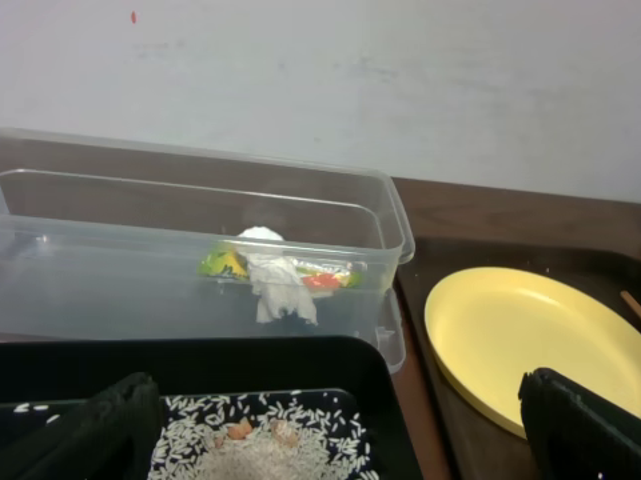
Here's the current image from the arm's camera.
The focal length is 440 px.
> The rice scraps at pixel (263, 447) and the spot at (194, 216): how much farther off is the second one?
Approx. 14 centimetres.
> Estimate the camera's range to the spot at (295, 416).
Approx. 27 centimetres.
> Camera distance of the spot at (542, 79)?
Approx. 55 centimetres.
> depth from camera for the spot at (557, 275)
Approx. 44 centimetres.
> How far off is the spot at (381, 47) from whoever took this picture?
Approx. 52 centimetres.
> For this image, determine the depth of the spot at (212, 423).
Approx. 26 centimetres.
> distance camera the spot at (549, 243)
Approx. 50 centimetres.
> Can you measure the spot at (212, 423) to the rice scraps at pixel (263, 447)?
Approx. 3 centimetres.
